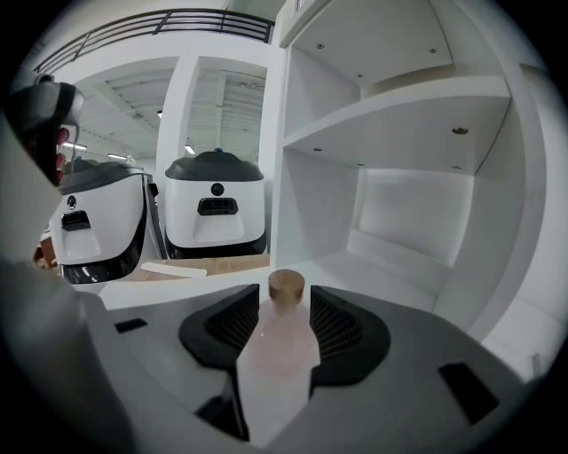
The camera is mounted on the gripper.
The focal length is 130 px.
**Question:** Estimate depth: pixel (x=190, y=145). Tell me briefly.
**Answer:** Estimated at 3616 millimeters.

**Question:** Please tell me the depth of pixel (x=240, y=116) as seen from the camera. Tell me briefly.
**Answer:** 2591 millimeters, roughly.

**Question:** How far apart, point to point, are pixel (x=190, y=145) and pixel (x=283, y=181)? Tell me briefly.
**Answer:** roughly 5281 millimeters

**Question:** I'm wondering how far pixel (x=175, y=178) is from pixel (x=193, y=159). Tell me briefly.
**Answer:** 113 millimeters or so.

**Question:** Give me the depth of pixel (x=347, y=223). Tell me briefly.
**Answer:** Close to 352 millimeters.

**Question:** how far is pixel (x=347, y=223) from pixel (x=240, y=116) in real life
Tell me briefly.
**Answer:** 3586 millimeters

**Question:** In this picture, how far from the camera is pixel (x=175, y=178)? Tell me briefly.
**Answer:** The camera is 450 millimeters from pixel (x=175, y=178).

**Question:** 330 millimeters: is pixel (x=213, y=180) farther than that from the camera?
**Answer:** yes

